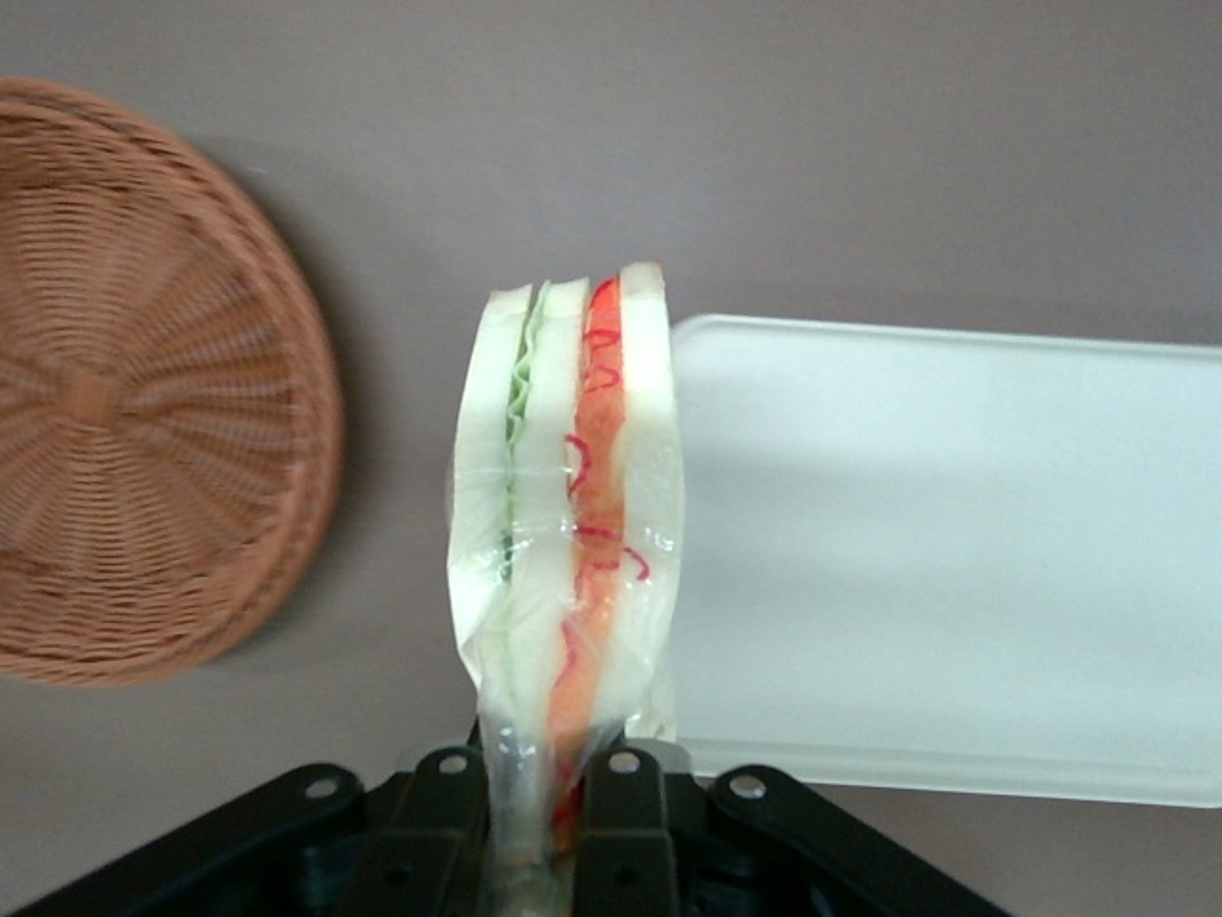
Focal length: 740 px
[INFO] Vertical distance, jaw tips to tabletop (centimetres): 25
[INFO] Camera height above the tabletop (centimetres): 40
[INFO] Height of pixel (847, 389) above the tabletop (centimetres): 0
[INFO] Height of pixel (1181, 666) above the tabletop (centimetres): 0
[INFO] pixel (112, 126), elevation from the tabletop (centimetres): 6
